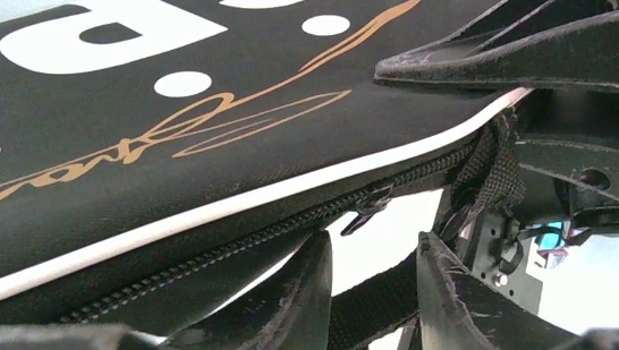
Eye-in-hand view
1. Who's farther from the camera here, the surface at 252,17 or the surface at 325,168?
the surface at 252,17
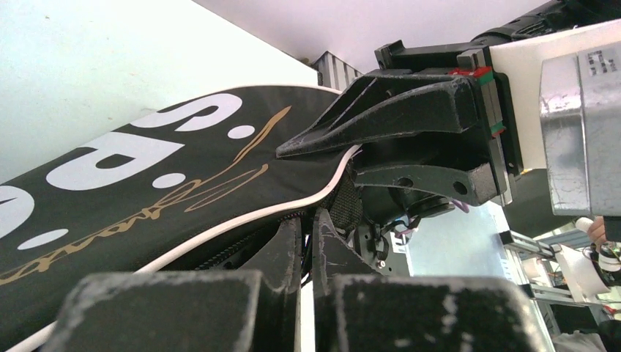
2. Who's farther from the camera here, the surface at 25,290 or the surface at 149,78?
the surface at 149,78
